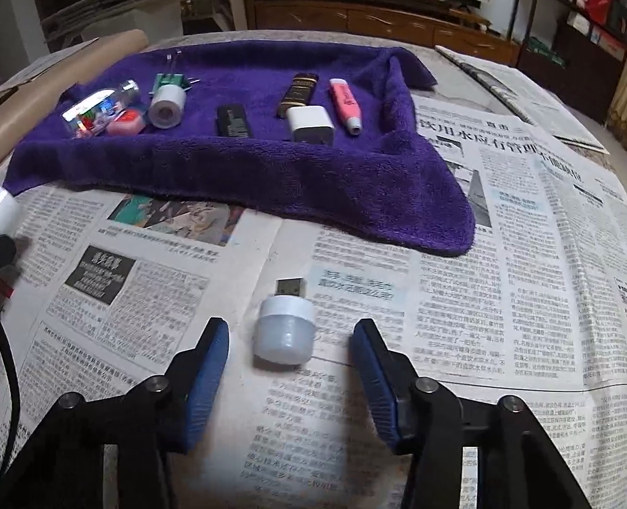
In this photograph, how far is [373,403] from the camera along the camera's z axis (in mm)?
85

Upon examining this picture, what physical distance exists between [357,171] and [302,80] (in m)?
0.160

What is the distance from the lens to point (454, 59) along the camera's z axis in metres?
0.368

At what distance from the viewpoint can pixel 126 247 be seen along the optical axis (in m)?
0.151

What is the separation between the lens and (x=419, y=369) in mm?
119

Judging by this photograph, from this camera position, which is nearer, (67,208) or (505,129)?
(67,208)

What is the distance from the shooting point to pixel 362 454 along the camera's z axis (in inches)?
3.91

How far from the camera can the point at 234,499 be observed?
8.5cm

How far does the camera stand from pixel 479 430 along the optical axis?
2.55 inches

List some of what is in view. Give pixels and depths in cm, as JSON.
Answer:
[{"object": "little USB light", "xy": [286, 331], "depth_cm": 10.8}]

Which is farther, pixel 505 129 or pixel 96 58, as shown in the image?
pixel 96 58

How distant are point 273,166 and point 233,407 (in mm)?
113

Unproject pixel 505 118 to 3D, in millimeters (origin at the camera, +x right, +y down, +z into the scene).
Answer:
(206, -141, 254)

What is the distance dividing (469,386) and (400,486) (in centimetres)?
5.2

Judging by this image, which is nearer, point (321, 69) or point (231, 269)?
point (231, 269)

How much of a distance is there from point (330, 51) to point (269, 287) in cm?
26.0

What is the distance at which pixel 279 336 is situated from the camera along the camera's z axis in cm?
10.7

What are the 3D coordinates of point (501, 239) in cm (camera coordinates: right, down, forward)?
(11.6, -0.9, 16.3)
